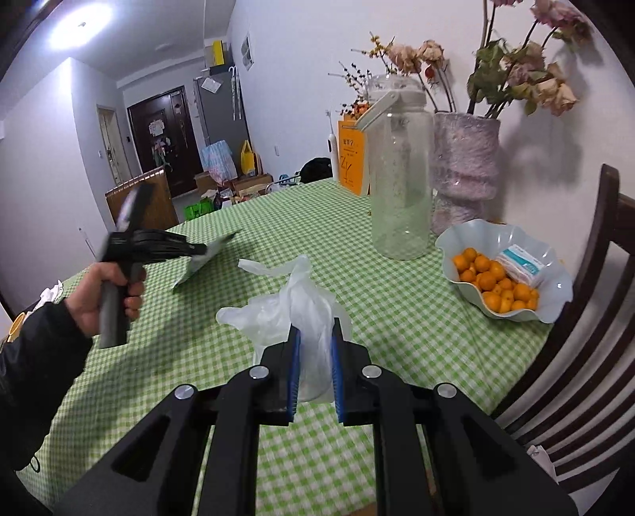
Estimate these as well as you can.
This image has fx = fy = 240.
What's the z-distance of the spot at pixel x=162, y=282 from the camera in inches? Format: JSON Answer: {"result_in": 17.2}
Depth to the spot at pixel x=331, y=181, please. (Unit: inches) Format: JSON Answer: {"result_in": 31.4}
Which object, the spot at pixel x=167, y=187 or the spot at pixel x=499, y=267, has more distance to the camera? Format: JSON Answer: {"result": "spot at pixel x=167, y=187"}
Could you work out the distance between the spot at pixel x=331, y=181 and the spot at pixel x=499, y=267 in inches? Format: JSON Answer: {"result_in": 24.8}
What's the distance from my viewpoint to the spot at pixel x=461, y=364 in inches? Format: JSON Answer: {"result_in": 8.7}
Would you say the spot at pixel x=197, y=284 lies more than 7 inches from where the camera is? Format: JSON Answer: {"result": true}
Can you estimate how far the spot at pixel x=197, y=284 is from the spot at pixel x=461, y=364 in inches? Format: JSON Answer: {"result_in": 17.1}
